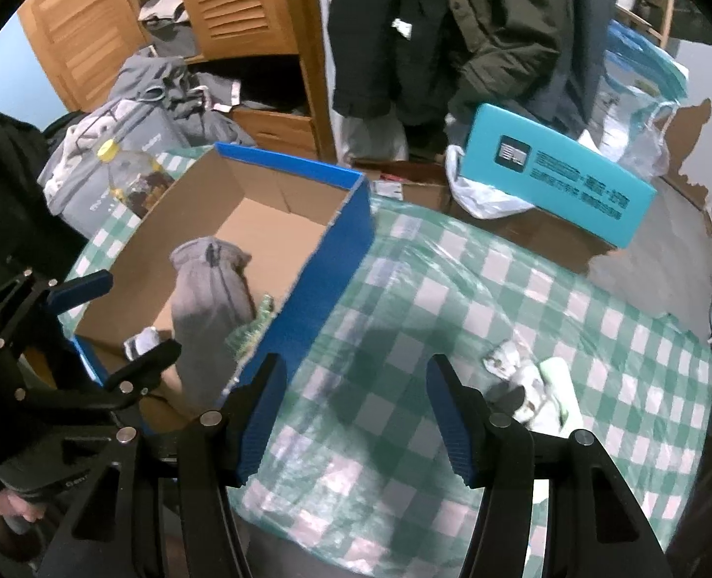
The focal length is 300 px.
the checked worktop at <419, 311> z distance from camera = 0.32 m.
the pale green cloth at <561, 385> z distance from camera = 0.26 m.
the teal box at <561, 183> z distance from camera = 0.38 m.
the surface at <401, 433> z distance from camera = 0.27 m.
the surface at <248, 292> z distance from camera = 0.35 m.
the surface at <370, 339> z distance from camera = 0.30 m.
